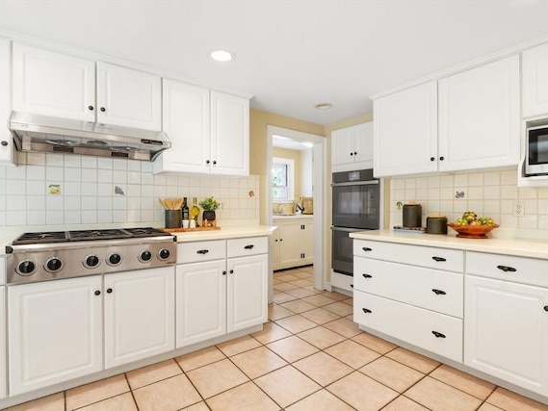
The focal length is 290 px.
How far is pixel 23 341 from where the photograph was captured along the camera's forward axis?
5.39 ft

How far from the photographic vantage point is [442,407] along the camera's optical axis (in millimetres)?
1682

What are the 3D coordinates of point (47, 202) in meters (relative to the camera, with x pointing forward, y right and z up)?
(2.14, -1.69, 0.02)

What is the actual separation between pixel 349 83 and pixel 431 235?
150 cm

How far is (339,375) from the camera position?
1.99 meters

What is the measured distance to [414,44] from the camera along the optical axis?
1.98 m

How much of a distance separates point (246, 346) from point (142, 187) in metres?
1.62

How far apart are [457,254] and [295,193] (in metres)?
4.09

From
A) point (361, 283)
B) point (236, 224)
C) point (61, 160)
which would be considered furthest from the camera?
point (236, 224)

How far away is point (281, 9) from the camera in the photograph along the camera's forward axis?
1.59m

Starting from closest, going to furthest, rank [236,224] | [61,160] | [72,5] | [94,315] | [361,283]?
[72,5] → [94,315] → [61,160] → [361,283] → [236,224]

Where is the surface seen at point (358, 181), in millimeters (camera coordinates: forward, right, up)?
(3498, 1008, 287)

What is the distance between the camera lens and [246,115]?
2.84 metres

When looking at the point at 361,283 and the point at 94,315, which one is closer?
the point at 94,315

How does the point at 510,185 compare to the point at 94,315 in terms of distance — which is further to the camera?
the point at 510,185

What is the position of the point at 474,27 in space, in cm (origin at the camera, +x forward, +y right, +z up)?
(178, 121, 108)

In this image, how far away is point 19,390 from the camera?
1629 mm

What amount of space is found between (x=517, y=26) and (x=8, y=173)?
11.3 ft

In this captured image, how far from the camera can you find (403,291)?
2.33m

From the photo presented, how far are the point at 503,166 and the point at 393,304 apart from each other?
1.31 m

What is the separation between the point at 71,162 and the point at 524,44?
131 inches

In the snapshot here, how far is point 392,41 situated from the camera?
1933mm

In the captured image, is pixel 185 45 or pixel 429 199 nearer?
pixel 185 45
